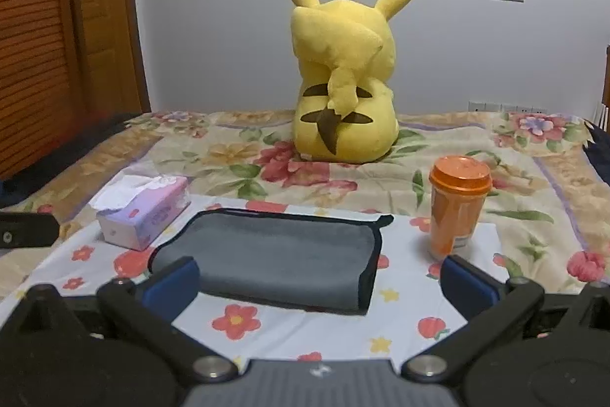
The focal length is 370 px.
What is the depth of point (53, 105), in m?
0.826
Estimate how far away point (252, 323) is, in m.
0.393
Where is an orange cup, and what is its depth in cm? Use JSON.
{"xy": [461, 182], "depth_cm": 41.8}
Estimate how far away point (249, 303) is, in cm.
42.2
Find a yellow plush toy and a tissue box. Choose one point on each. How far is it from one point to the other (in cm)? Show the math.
Yellow plush toy: at (343, 41), depth ≈ 69.2 cm
Tissue box: at (132, 227), depth ≈ 49.1 cm
Difference across the image ≈ 47.1 cm
Depth difference = 69.2 − 49.1 = 20.1 cm
Straight-line distance = √(difference across the image² + depth difference²) = √(47.1² + 20.1²) = 51.2 cm
